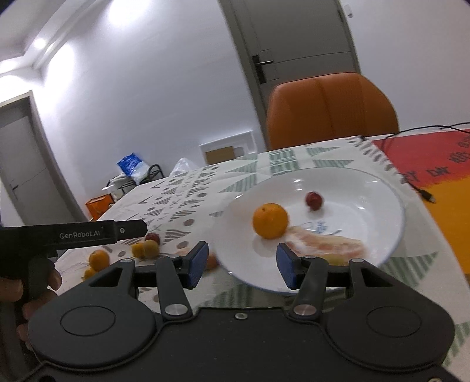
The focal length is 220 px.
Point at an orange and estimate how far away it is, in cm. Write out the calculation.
Position in the image: (270, 221)
Edges: (252, 221), (289, 221)
Apparent size = 289 - 252 = 37 px
Physical size ≈ 4.4 cm
Distance from the camera = focal length · physical size / apparent size = 220 · 4.4 / 37 = 26.2 cm
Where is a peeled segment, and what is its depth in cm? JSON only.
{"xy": [326, 243], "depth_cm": 19.6}
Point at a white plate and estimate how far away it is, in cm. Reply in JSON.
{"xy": [382, 188], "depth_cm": 21.9}
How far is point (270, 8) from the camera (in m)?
1.215
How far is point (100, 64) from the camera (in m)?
1.555
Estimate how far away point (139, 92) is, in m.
1.682
